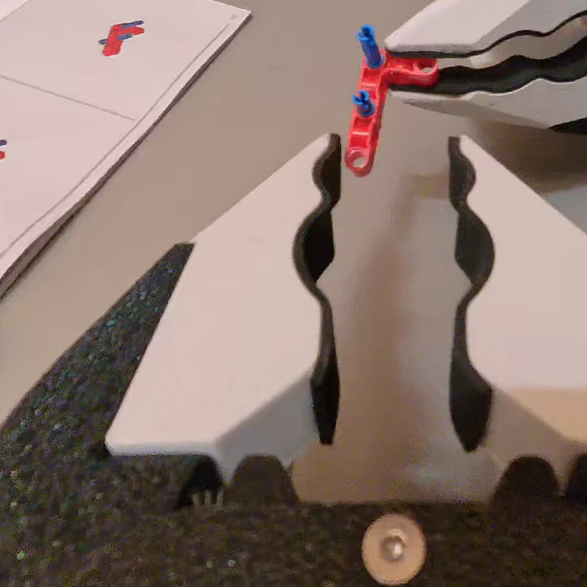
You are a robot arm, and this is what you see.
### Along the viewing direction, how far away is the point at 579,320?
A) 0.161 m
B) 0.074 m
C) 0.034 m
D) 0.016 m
B) 0.074 m

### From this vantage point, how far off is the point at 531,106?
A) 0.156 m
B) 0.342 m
A) 0.156 m

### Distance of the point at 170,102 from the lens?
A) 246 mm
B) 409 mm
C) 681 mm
A) 246 mm

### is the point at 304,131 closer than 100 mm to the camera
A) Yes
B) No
B) No

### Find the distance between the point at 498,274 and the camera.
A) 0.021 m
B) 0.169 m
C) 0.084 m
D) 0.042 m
C) 0.084 m

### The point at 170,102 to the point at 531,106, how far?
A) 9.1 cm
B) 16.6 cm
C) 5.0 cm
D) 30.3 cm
B) 16.6 cm

